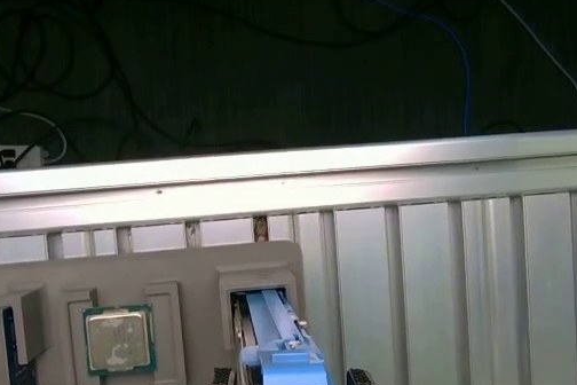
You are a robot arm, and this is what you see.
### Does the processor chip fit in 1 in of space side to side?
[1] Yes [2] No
[2]

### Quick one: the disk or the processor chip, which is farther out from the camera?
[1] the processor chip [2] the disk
[1]

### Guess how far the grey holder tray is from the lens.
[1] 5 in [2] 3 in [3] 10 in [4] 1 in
[3]

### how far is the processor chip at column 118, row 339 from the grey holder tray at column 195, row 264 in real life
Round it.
2 in

